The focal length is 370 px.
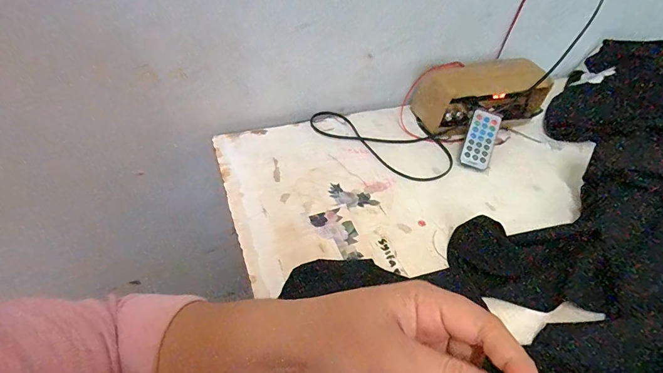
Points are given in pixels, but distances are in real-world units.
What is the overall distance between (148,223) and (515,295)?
527mm

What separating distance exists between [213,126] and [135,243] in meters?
0.254

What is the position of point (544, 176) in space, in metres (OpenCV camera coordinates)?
(0.290, -0.014, 0.504)

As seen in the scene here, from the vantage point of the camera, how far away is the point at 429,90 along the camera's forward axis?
0.519 m

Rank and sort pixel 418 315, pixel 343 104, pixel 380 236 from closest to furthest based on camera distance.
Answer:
pixel 418 315 → pixel 380 236 → pixel 343 104

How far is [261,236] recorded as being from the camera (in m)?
0.406

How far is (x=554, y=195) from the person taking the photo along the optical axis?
0.485m

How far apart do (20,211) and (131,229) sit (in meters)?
0.139

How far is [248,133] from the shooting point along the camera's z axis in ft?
1.654

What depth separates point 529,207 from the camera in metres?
0.468

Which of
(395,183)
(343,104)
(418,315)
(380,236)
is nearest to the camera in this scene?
(418,315)

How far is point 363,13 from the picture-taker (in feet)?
1.489

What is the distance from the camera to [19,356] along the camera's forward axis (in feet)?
0.673

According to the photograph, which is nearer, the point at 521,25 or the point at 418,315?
the point at 418,315

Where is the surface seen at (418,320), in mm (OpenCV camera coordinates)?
(45, 70, 194)

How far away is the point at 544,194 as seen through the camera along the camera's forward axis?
0.485 m

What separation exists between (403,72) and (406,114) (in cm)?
6.1

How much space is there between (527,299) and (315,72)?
1.211ft

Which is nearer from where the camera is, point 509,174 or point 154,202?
point 509,174

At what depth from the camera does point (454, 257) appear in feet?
1.326

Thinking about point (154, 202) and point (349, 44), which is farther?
point (154, 202)

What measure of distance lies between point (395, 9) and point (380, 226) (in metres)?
0.274

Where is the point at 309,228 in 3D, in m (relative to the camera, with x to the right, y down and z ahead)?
(-0.025, 0.047, 0.418)
